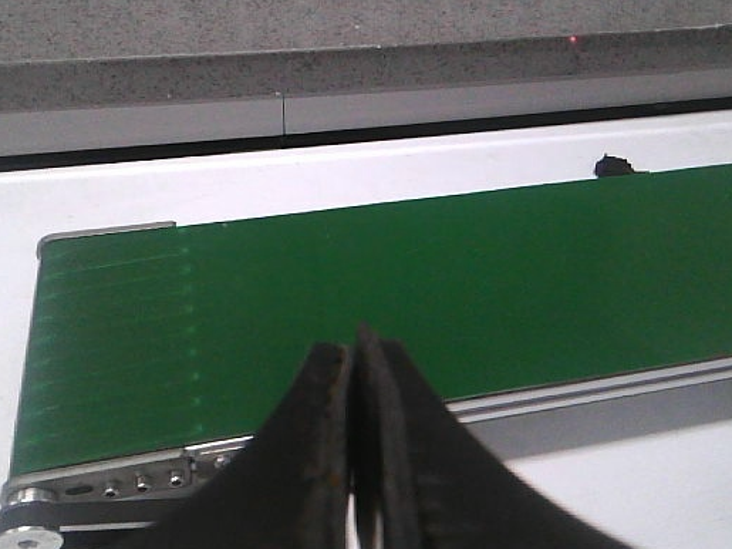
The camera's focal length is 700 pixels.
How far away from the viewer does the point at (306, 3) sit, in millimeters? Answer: 572
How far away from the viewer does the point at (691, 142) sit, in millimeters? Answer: 625
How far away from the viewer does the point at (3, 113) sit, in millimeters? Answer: 513
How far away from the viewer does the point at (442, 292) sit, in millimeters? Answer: 397
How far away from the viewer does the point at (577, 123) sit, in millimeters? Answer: 640
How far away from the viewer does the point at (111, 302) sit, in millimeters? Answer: 378
